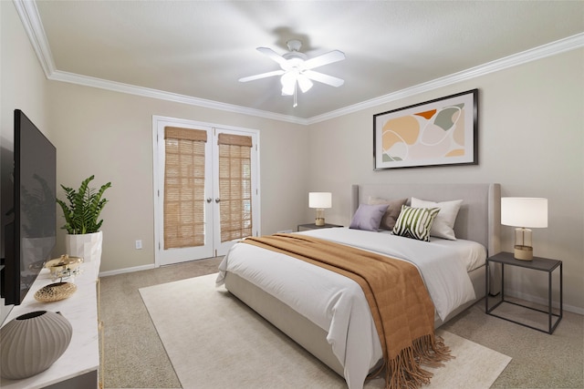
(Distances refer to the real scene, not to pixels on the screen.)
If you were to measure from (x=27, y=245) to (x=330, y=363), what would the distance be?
70.2 inches

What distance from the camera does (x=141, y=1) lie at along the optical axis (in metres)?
2.06

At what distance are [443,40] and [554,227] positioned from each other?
2.10 m

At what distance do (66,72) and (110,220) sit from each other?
1849 mm

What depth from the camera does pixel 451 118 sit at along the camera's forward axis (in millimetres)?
3412

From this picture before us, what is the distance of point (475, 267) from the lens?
2730 millimetres

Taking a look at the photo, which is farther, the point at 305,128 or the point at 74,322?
the point at 305,128

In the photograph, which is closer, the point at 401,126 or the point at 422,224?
the point at 422,224

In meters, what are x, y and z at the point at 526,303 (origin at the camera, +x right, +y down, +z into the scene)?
(2.38, 1.11, 2.80)

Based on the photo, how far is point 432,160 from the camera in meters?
3.61

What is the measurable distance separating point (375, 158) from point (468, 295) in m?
2.40

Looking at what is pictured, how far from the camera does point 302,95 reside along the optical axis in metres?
4.11

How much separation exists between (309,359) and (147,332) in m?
1.36

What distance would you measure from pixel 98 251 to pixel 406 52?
3845 millimetres

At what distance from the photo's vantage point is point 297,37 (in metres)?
2.53

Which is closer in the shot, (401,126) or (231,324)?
(231,324)

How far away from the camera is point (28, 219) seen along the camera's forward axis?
134 centimetres

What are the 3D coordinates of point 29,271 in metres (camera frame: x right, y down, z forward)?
(-1.30, 0.38, 1.37)

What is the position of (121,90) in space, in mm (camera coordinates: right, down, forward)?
(-2277, -1392, 3701)

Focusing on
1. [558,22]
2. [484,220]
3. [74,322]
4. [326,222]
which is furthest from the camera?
[326,222]

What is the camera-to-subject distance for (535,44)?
2.65 metres

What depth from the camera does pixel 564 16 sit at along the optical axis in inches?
87.9

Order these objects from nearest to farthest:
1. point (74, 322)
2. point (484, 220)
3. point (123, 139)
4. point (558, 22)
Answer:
point (74, 322) → point (558, 22) → point (484, 220) → point (123, 139)
